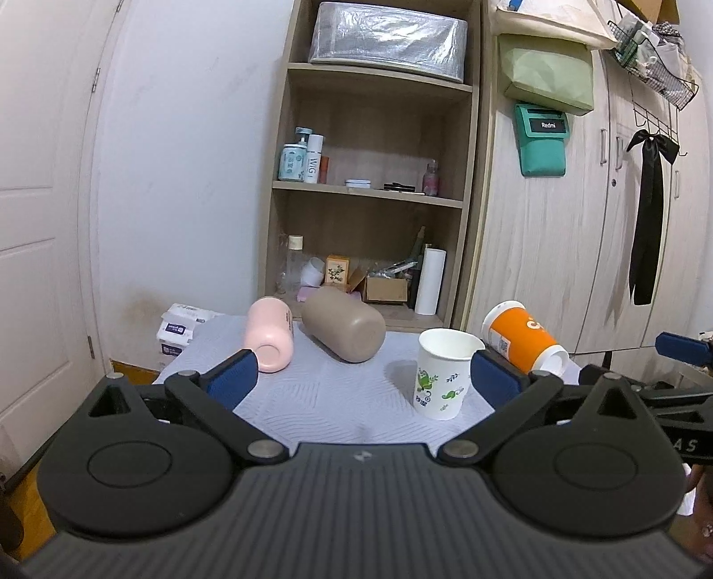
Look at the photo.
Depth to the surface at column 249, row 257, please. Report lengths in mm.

Approximately 1126 mm.

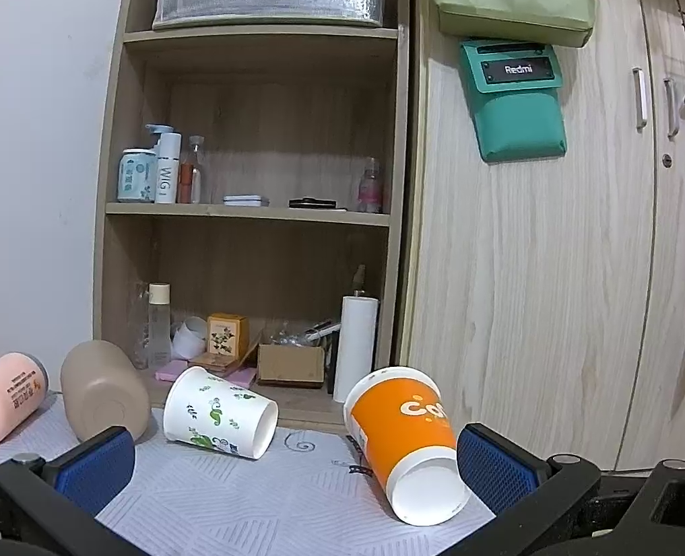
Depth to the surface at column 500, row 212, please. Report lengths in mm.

Approximately 677 mm.

